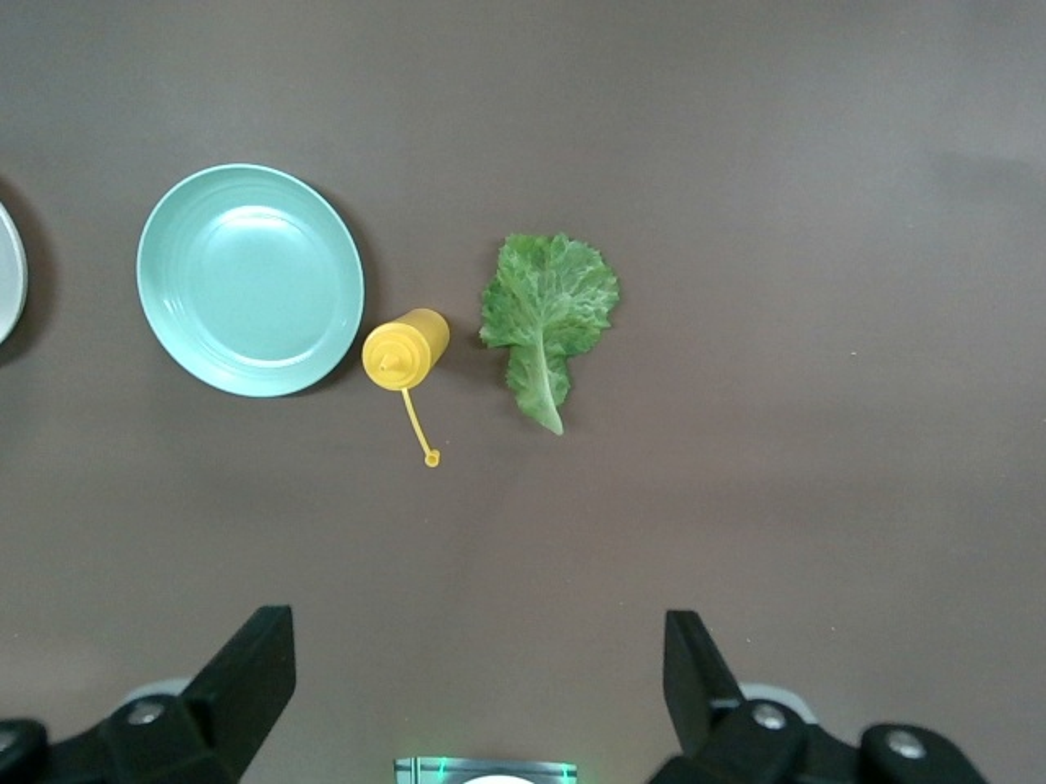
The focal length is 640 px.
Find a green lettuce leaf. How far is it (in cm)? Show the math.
Pixel: (549, 298)
Edge pixels: (510, 388), (575, 240)
Apparent span = √((575 - 510)² + (388 - 240)²) = 162 px
Actual span ≈ 14.2 cm
Depth = focal length · actual span / apparent span = 640 · 14.2 / 162 = 56.1 cm
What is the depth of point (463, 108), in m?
0.530
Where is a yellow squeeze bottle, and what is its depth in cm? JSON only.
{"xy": [404, 347], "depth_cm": 42.7}
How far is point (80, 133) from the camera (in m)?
0.543
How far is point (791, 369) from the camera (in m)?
0.573
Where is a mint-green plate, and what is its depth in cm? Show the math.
Pixel: (249, 260)
Edge pixels: (250, 165), (250, 396)
Apparent span = 396 - 165 = 231 px
Actual span ≈ 19.8 cm
Depth = focal length · actual span / apparent span = 640 · 19.8 / 231 = 54.9 cm
